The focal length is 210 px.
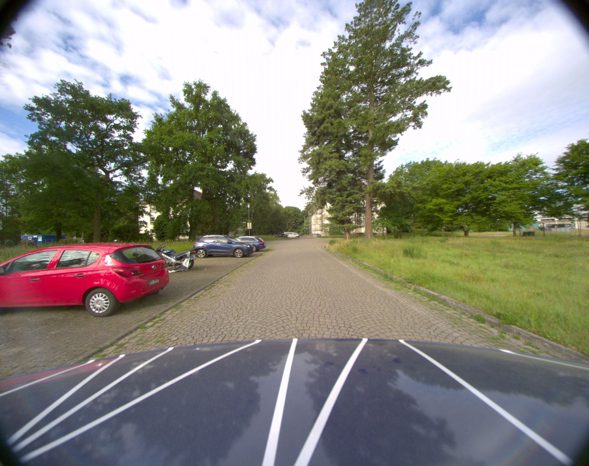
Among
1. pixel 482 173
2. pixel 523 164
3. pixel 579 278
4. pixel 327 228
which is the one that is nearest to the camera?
pixel 579 278

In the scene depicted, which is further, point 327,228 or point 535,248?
point 327,228

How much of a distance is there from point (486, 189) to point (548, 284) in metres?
30.0

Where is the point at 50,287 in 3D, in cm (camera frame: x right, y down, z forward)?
(-482, 104, 408)

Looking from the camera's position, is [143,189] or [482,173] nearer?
[143,189]

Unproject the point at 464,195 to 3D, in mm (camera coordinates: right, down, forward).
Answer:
(23825, -5628, 29236)

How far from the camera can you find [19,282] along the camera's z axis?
4.12 m

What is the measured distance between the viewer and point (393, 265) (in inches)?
354

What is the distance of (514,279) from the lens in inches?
252

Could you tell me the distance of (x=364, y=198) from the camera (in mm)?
28658

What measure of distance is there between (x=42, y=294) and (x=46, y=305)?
0.24 meters

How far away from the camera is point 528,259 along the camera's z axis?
9.40 meters

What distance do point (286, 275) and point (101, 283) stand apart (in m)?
5.39

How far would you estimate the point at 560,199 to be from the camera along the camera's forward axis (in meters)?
22.3

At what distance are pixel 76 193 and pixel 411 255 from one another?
3013 cm

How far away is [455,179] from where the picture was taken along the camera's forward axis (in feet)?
95.3

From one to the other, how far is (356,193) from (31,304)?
26391 millimetres

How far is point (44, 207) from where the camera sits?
18.7 m

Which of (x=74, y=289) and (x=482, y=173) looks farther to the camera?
(x=482, y=173)

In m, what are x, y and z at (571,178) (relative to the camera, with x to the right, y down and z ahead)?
(27.10, -5.56, 20.31)

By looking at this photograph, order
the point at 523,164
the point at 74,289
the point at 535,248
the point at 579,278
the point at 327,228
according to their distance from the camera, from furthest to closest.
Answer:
the point at 327,228 → the point at 523,164 → the point at 535,248 → the point at 579,278 → the point at 74,289

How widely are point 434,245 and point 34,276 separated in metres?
19.7

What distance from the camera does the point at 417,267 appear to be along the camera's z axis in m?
8.21
